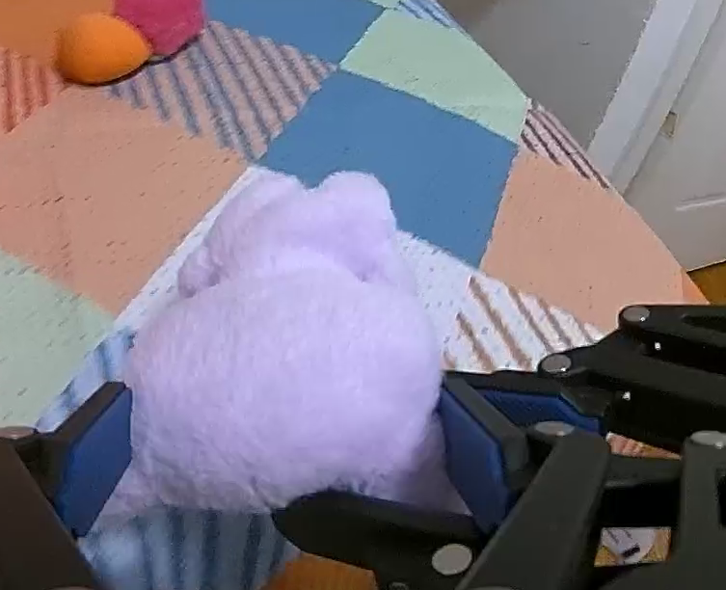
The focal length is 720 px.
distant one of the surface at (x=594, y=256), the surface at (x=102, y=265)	The surface at (x=594, y=256).
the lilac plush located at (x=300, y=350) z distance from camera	5.9in.
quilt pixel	(x=406, y=119)
